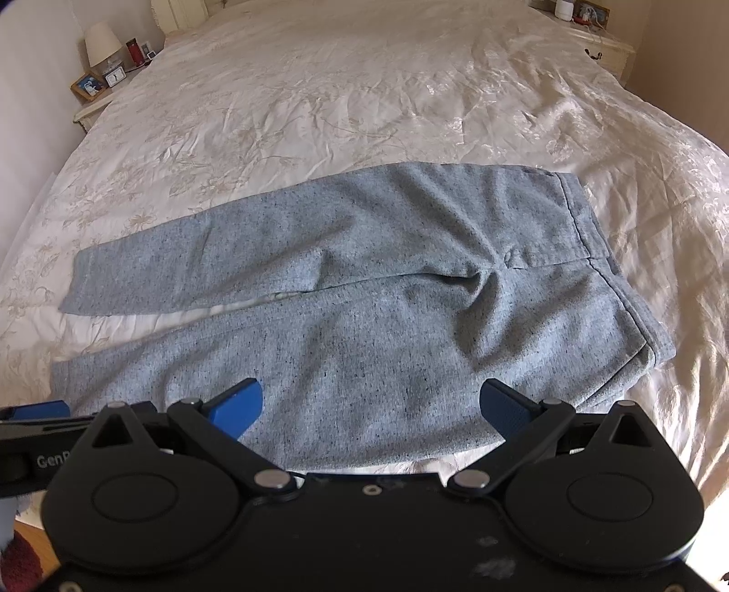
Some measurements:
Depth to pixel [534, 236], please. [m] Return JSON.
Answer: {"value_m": 0.376}
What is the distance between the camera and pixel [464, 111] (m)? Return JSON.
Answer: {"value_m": 0.547}
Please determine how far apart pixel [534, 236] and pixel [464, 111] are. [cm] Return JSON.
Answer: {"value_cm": 32.1}
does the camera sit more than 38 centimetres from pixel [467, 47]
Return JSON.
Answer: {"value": true}
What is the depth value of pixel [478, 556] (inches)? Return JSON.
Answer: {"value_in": 1.5}
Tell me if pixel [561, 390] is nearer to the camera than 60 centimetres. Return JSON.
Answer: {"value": true}
